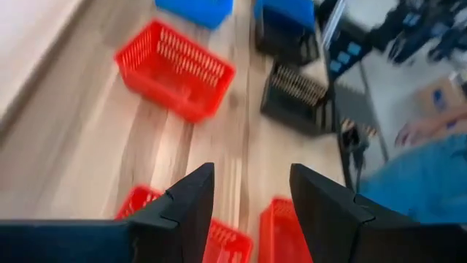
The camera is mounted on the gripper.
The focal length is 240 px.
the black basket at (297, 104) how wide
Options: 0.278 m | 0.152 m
0.152 m
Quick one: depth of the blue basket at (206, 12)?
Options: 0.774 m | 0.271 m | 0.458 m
0.458 m
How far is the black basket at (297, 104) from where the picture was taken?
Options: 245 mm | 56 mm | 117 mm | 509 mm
509 mm
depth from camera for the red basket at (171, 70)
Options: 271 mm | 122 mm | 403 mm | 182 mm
403 mm
